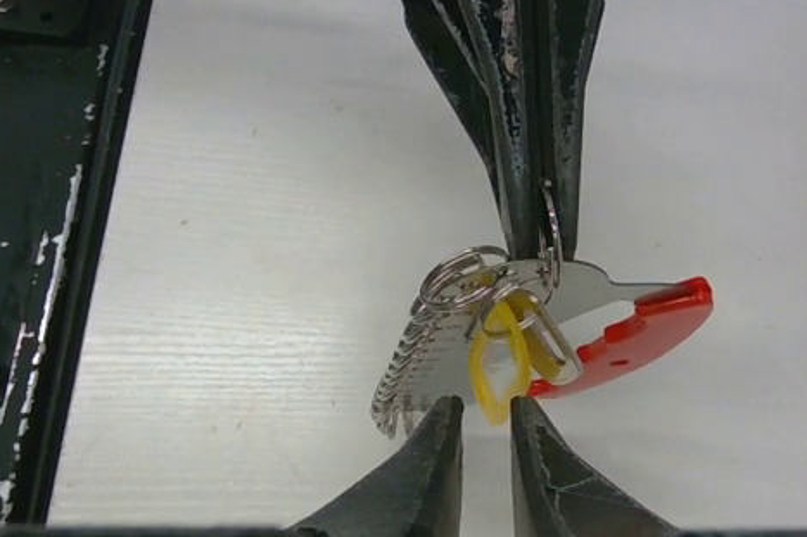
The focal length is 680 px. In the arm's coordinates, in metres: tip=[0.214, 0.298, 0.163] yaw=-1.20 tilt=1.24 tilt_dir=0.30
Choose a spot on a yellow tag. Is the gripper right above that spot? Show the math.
Yellow tag: at (501, 322)
Where the gripper would land: (419, 487)
Offset right in the image: about 0.003 m
Offset up in the image: about 0.018 m
Image right, in the arm's axes = (cos(yaw), sin(yaw)) = (cos(-1.20), sin(-1.20)) = (0.362, -0.932)
Image up, in the arm's axes = (-sin(yaw), cos(yaw)) = (0.932, 0.362)
Move = offset right * image right + offset up * image up = 0.003 * (0.362, -0.932) + 0.018 * (0.932, 0.362) = (0.018, 0.004) m
Goal = tip + move = (0.214, 0.298) + (0.018, 0.004) = (0.232, 0.302) m
Length of the move = sqrt(0.018^2 + 0.004^2) = 0.018 m
Lined up (within 0.02 m)? 0.018 < 0.02, so yes
